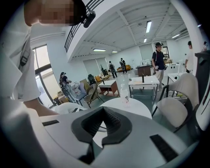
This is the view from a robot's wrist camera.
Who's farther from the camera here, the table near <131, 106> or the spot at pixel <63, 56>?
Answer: the spot at pixel <63, 56>
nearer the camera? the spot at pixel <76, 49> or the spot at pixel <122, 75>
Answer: the spot at pixel <76, 49>
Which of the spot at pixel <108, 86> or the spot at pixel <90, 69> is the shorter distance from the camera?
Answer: the spot at pixel <108, 86>
